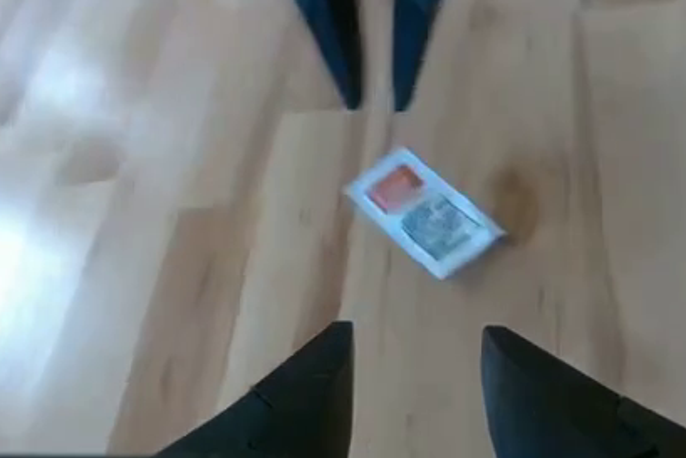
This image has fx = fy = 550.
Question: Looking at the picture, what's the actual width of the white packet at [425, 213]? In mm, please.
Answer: 32 millimetres.

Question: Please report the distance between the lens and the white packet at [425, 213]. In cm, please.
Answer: 22 centimetres.

